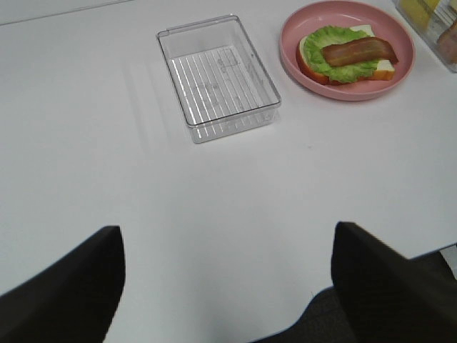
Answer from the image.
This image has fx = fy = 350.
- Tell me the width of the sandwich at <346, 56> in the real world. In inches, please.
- about 5.9 inches
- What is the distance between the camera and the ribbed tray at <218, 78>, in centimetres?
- about 55.6 centimetres
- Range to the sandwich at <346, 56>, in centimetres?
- about 53.6 centimetres
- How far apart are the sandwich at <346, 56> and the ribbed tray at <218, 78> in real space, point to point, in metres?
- about 0.198 metres
